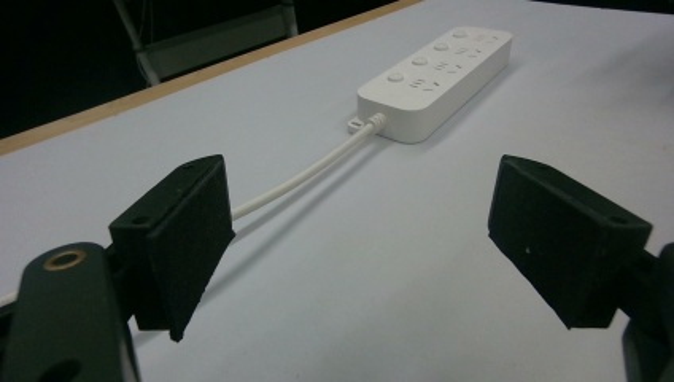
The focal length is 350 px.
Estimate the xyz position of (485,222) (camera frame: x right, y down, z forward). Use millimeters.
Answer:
(93, 19, 216)

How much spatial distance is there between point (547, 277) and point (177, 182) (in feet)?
0.312

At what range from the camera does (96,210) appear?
264 millimetres

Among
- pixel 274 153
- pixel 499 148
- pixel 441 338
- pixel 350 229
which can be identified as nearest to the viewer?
pixel 441 338

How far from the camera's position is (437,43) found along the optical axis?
363 millimetres

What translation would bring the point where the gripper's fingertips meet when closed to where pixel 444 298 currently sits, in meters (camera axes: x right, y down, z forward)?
(0.051, 0.061, 0.072)

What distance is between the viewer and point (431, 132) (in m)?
0.293

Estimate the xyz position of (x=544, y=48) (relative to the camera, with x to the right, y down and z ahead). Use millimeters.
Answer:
(249, -171, 411)

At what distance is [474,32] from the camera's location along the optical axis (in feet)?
1.245

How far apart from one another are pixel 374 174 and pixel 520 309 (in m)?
0.133

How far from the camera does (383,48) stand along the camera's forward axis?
1.531 feet

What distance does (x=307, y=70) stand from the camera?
0.431 m

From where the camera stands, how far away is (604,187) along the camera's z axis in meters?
0.228

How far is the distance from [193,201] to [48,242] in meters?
0.236

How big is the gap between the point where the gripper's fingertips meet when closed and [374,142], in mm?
193

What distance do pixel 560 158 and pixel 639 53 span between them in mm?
238

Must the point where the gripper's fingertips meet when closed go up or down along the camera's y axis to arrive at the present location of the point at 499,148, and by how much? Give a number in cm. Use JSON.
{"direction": "up", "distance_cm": 2.9}

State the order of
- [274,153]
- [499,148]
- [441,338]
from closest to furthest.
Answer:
[441,338] < [499,148] < [274,153]

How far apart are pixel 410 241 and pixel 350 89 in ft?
0.725

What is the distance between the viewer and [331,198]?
0.812 ft

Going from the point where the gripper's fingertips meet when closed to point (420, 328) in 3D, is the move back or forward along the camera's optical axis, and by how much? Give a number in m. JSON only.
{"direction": "forward", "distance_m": 0.061}

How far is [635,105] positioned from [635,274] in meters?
0.318

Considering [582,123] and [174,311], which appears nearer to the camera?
[174,311]

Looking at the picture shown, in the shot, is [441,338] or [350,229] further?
[350,229]

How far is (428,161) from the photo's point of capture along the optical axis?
0.880 ft

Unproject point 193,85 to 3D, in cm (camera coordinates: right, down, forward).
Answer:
(-18.9, -14.0, 45.2)

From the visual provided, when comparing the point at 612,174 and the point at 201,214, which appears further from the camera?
the point at 612,174
